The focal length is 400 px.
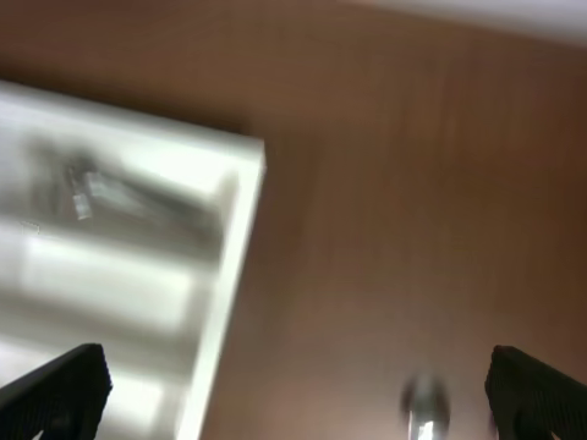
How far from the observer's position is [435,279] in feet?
1.305

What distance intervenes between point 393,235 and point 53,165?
1.157 feet

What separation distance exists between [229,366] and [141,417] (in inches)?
3.98

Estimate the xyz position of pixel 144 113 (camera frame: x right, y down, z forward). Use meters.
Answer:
(-0.152, -0.110, 0.405)

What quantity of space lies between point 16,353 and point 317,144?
1.233ft

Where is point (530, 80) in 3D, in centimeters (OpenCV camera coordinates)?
(24.4, -14.4, 40.5)

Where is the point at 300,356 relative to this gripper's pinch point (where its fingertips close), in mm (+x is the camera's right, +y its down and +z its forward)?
(7, 101, 300)

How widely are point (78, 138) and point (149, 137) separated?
0.332 ft

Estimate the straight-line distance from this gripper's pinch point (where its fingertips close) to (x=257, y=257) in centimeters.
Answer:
30.6

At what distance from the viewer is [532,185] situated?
1.315ft

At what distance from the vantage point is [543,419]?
7.5cm

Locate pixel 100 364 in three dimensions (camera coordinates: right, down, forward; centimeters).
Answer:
(-4.6, 3.4, 9.4)

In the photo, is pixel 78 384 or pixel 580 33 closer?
pixel 78 384

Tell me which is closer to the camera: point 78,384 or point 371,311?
point 78,384

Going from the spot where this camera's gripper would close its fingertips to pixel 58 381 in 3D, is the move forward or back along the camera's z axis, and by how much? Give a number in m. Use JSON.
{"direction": "back", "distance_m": 0.019}

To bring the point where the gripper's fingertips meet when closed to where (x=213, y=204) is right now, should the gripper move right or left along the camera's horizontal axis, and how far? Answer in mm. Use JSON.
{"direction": "left", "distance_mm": 80}

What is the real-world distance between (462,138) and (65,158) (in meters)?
0.406

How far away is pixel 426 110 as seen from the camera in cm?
40.4

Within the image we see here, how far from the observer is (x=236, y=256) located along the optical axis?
0.354 meters

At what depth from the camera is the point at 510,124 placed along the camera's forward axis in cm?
40.3

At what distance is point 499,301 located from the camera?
39.7cm

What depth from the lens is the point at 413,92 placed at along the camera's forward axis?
0.405 m

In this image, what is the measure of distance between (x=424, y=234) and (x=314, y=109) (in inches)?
6.63

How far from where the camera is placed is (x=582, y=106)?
404 millimetres

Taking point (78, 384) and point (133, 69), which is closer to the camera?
point (78, 384)
